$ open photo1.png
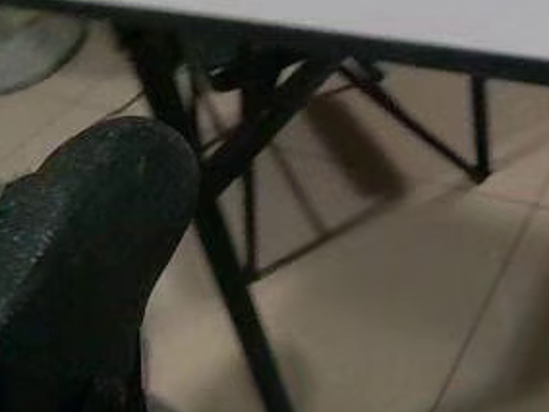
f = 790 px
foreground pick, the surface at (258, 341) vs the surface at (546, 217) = the surface at (258, 341)
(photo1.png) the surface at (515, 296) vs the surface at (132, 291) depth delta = 37 inches
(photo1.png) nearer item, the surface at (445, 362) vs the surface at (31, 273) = the surface at (31, 273)
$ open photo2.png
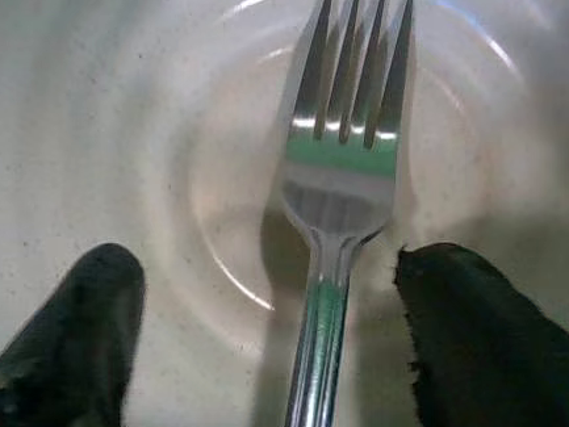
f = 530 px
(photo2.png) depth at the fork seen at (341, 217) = 4 inches
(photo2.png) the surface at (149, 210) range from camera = 5 inches
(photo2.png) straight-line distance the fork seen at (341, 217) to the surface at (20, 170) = 3 inches
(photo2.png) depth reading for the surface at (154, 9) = 5 inches
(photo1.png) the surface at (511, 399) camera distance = 37 inches
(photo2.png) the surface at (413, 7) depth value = 5 inches
